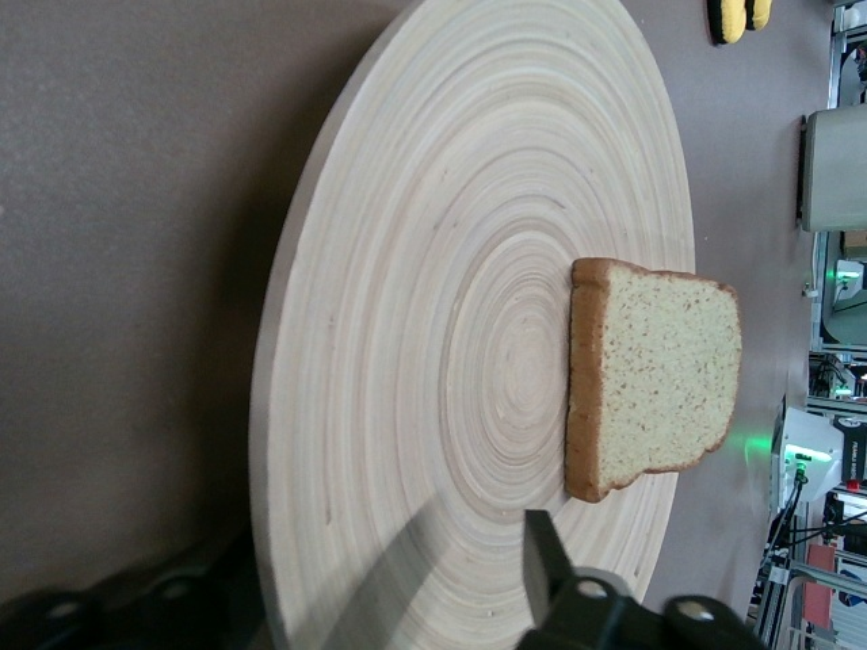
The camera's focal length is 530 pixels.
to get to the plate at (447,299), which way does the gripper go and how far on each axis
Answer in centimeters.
1.4 cm to the right, 7.1 cm up, 1.7 cm forward
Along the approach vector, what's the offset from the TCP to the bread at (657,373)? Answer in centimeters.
10.8 cm
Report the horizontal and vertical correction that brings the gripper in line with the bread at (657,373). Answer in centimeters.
12.3 cm to the right, 3.1 cm up
